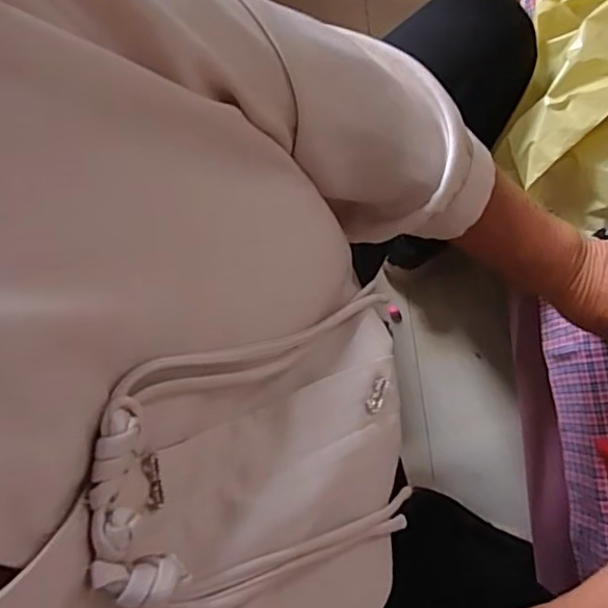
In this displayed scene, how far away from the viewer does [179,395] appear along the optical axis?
0.712ft

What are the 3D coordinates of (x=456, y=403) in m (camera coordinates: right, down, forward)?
(0.234, 0.148, 0.898)

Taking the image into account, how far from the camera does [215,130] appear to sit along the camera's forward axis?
234mm

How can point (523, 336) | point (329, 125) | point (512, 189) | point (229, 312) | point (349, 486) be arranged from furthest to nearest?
point (523, 336)
point (512, 189)
point (329, 125)
point (349, 486)
point (229, 312)

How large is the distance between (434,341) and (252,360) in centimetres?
70.8

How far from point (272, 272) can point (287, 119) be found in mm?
77

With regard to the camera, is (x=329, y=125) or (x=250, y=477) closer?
(x=250, y=477)

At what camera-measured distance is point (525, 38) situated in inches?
18.68

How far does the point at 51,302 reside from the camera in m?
0.17

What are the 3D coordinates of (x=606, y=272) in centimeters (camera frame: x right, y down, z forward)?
(22.3, -2.3, 41.3)

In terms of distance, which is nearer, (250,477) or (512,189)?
(250,477)

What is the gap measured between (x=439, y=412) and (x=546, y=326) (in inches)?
14.09

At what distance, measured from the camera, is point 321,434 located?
0.850 ft

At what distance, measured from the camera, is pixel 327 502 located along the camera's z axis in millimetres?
257

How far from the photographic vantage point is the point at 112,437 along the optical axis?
185mm

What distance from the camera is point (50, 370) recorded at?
0.17 metres

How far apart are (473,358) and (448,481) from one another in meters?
0.18

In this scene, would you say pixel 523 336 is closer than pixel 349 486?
No

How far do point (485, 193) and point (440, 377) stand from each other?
0.57 meters

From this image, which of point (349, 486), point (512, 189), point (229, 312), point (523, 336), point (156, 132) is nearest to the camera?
point (156, 132)

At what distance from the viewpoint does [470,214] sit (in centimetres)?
37.0

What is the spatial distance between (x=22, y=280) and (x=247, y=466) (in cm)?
11.5

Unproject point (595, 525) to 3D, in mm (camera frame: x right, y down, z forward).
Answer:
(256, 192, 511)
